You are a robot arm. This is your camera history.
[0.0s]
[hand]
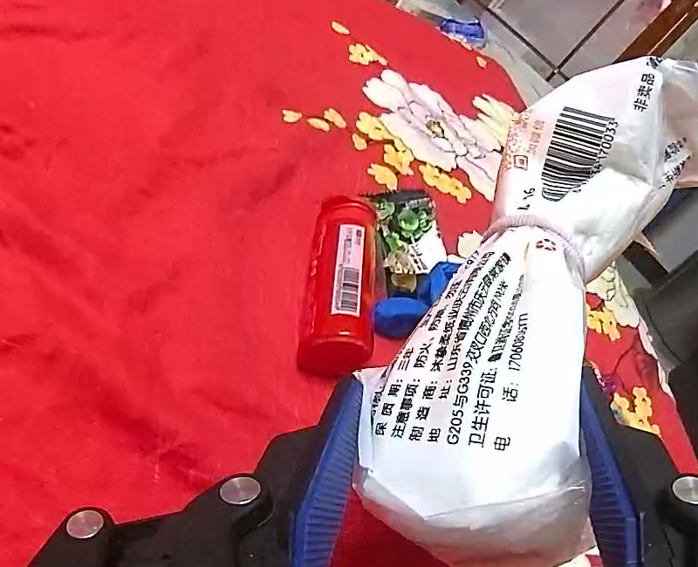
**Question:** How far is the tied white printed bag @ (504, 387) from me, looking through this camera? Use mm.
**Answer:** The tied white printed bag @ (504, 387) sits about 101mm away.

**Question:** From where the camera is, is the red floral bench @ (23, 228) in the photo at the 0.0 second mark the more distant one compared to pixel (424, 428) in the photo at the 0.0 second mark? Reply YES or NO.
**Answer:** YES.

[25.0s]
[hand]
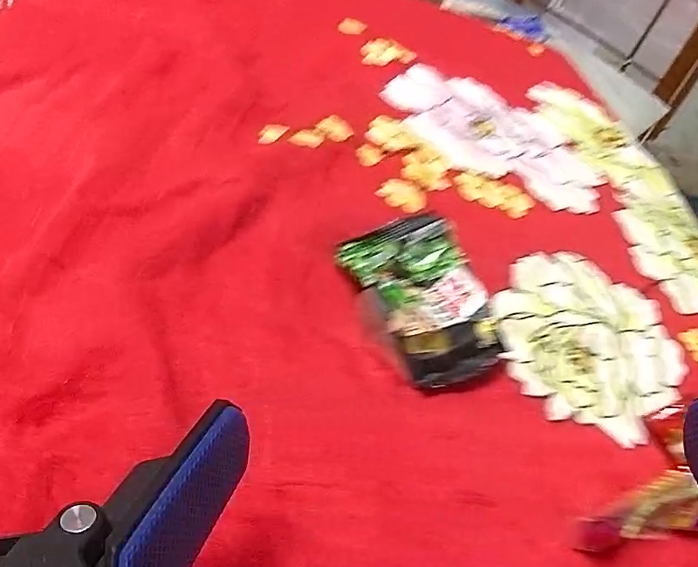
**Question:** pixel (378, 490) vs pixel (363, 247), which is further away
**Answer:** Pixel (363, 247).

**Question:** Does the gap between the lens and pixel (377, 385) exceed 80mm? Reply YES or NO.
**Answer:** YES.

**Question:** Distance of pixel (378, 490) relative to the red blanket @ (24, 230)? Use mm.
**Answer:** Straight line: 158mm.

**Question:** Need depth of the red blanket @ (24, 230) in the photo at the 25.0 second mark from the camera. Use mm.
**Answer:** Depth: 179mm.

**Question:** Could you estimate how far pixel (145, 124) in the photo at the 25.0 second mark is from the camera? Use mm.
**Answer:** 233mm.

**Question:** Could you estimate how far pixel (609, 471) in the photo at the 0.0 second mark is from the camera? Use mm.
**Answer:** 76mm.

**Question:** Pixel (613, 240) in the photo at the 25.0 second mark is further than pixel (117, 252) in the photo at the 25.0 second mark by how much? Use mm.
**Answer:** Pixel (613, 240) in the photo at the 25.0 second mark is 111mm farther back.

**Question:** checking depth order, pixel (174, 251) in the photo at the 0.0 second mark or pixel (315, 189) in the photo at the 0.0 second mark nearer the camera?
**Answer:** Pixel (174, 251) in the photo at the 0.0 second mark is the nearer one.

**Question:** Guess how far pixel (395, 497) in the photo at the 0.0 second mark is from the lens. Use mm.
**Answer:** 103mm.

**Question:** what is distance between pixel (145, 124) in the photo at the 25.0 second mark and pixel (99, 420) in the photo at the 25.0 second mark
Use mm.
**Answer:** The distance is about 144mm.

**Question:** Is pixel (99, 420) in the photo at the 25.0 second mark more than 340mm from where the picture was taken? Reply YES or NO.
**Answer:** NO.

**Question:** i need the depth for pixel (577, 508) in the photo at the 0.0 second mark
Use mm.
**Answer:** Roughly 88mm from the viewpoint.

